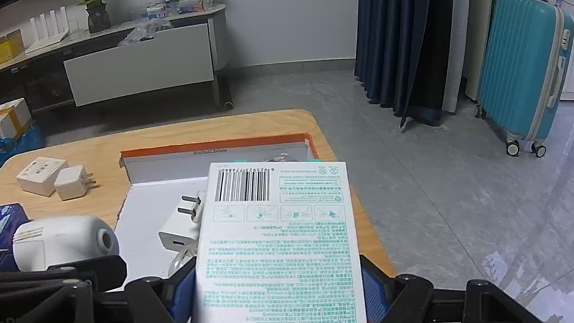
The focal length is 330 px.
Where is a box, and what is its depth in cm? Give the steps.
Location: (279, 254)
Edges: (196, 255), (360, 261)
Span in pixels = sqrt((360 - 196)^2 + (261 - 255)^2) = 164 px
Physical span: about 6.0 cm
Distance from the camera = focal length * physical span / span in pixels = 330 * 6.0 / 164 = 12.1 cm
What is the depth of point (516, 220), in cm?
80.5
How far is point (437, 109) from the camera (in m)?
1.201
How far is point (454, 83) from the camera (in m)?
1.191
